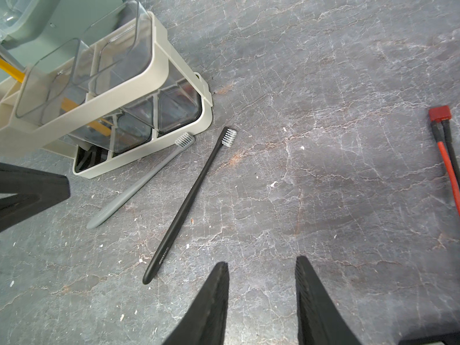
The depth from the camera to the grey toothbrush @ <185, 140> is 246 mm.
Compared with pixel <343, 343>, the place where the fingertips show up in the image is higher.
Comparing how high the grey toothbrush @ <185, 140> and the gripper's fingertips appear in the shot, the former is higher.
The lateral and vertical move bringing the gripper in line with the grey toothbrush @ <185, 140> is 95 mm to the left and 6 mm up.
